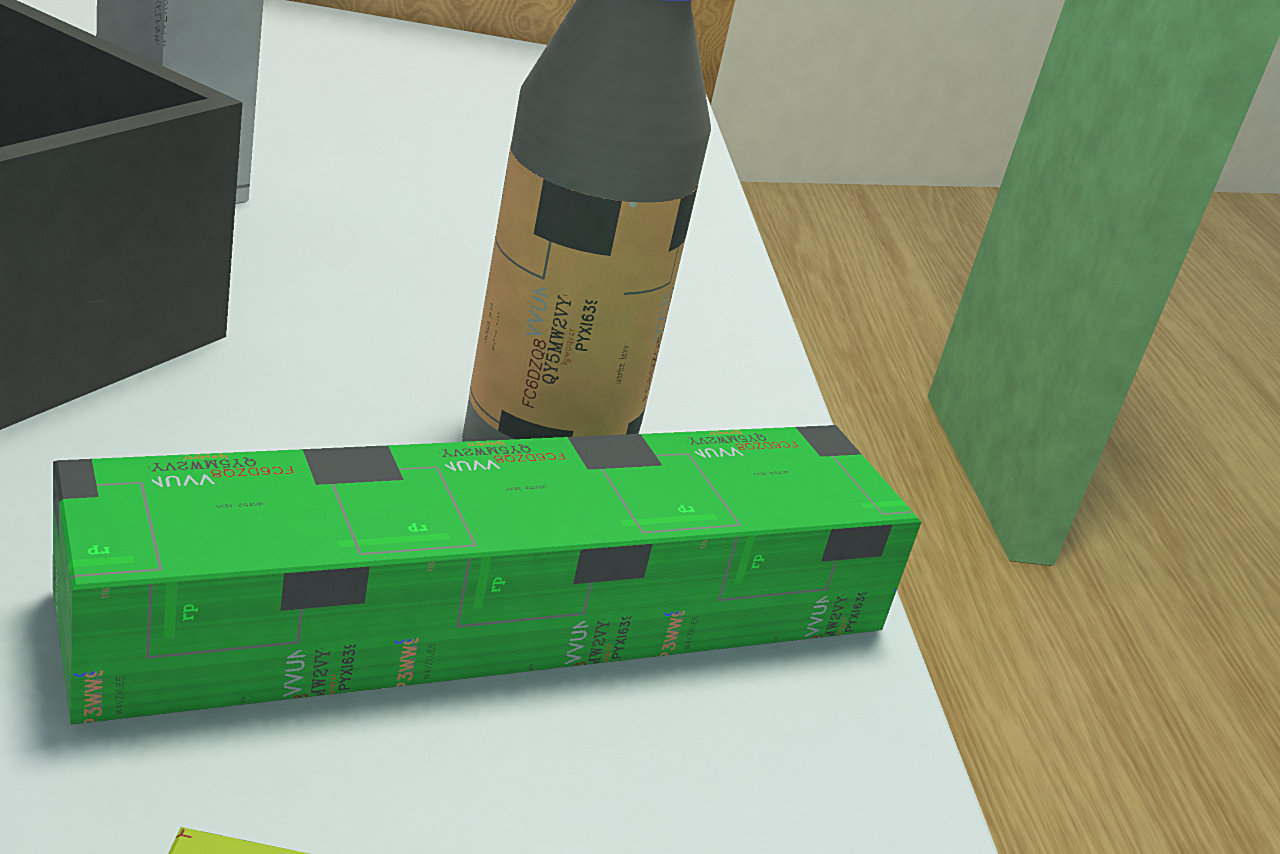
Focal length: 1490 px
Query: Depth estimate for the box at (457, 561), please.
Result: 12.7 in
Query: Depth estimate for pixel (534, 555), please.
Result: 13.0 in
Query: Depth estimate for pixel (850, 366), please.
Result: 104.1 in
